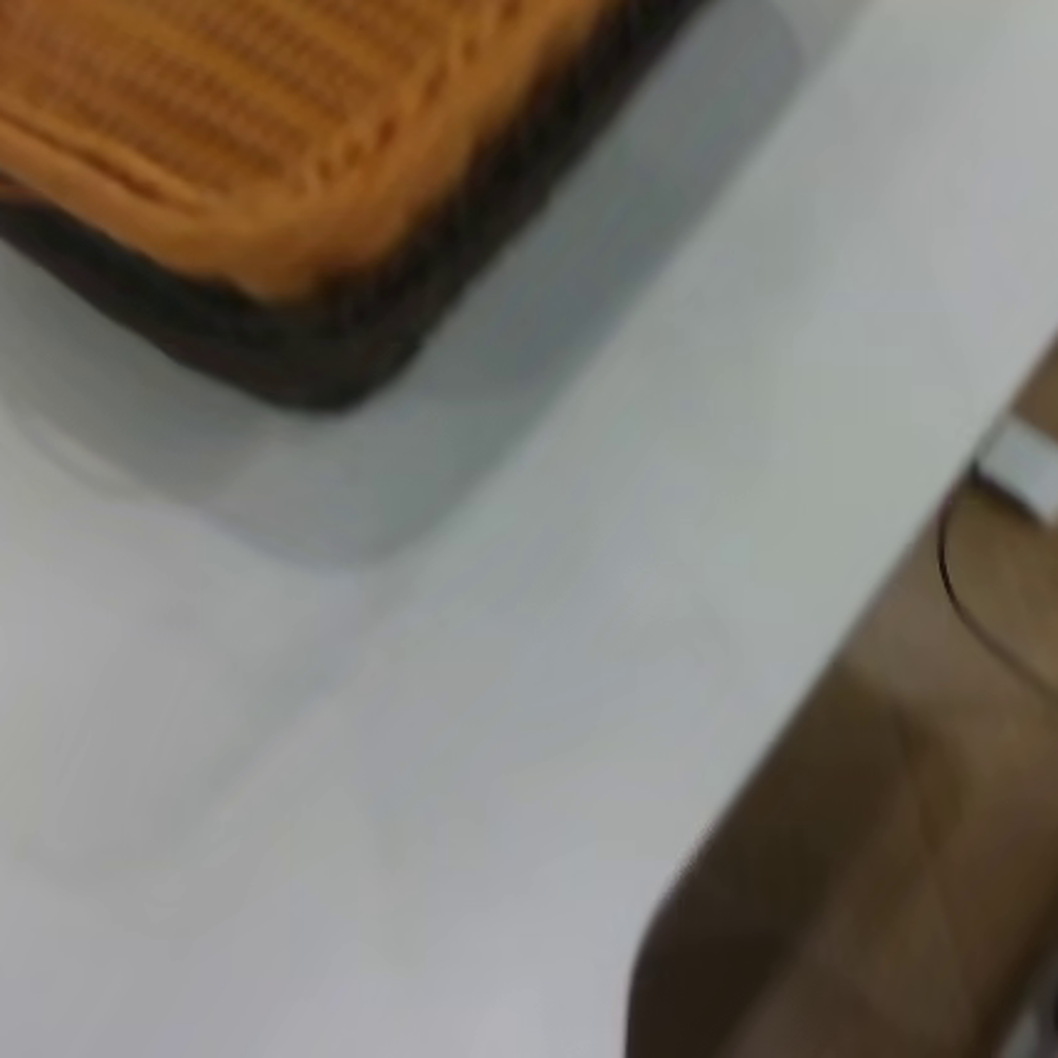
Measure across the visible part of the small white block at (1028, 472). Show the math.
Real size ≈ 7.1 cm
Opposite edges: (1010, 500), (1052, 439)
Apparent size = √((1052 − 1010)² + (500 − 439)²) = 74 px
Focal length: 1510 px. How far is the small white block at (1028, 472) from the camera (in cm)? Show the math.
Depth = focal length × real size ÷ apparent size = 1510 × 7.1 ÷ 74 = 144.9 cm
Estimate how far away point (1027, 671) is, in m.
1.370
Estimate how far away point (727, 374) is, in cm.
42.4
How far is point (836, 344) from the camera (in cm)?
43.1
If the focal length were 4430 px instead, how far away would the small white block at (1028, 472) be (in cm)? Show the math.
Depth = focal length × real size ÷ apparent size = 4430 × 7.1 ÷ 74 = 425.0 cm
